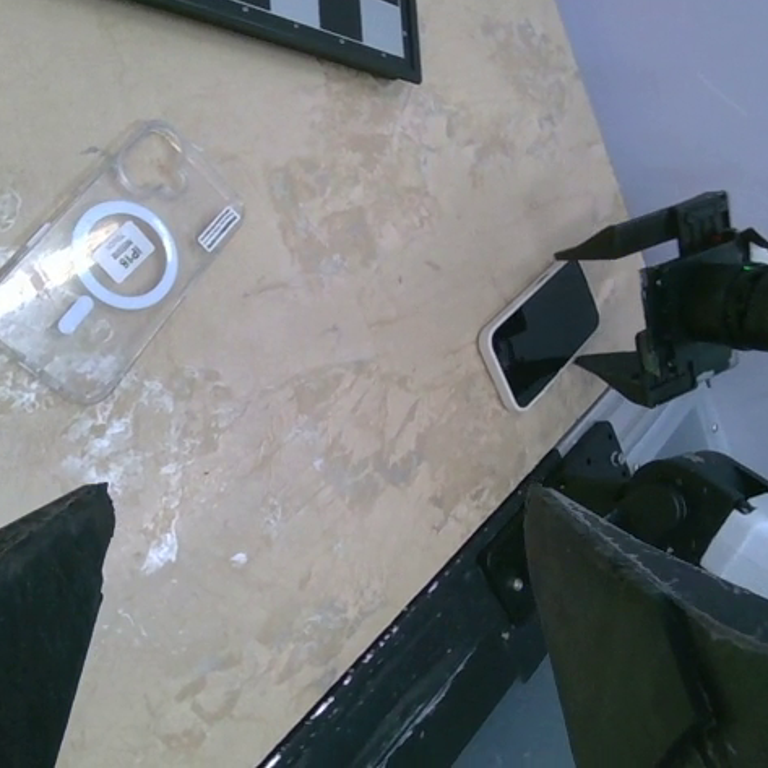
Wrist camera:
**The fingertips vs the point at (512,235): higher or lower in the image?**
lower

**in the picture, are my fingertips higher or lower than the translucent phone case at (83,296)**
lower

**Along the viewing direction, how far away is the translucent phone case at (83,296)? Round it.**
35 centimetres

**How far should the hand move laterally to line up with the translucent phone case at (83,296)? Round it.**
13 centimetres left

